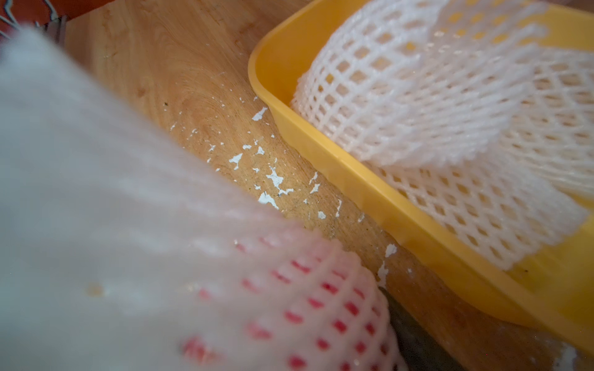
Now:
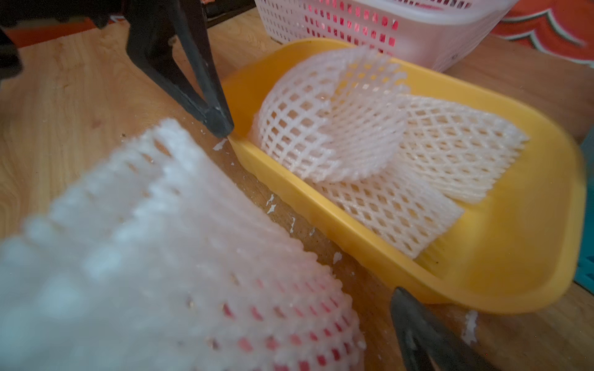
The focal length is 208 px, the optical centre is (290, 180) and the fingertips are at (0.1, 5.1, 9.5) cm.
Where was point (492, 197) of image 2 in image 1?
out of view
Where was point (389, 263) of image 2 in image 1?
[465, 268]
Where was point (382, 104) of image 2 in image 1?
[486, 60]
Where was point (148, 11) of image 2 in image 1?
out of view
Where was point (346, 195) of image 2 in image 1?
[412, 181]
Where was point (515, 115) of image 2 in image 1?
out of view
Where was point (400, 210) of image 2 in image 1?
[489, 206]
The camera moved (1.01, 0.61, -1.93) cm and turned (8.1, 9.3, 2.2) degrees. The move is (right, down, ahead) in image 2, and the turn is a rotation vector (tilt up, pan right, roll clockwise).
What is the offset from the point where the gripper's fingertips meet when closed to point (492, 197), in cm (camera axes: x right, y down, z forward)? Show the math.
Same point in image 1: out of view, so can't triangulate
Depth ≈ 16.4 cm
Right of the camera = (x - centre x) × depth / focal length = (492 - 290) × 16.4 / 208 = 15.9 cm
Down from the camera = (y - centre y) × depth / focal length = (197 - 180) × 16.4 / 208 = 1.3 cm
From the fingertips = (right, down, depth) - fingertips = (15.9, 1.3, 16.4) - (0.1, 5.1, 9.5) = (15.8, -3.8, 6.9) cm
Would the fingertips close on that exact spot? no
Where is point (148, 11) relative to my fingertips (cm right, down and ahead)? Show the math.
Same point in image 1: out of view, so can't triangulate
Depth ≈ 12.7 cm
Right of the camera ≈ -8.7 cm
Down from the camera ≈ -9.7 cm
From the fingertips = (right, down, depth) - fingertips = (-8.7, -9.7, 12.7) - (0.1, 5.1, 9.5) = (-8.8, -14.8, 3.2) cm
Would the fingertips close on that exact spot? no
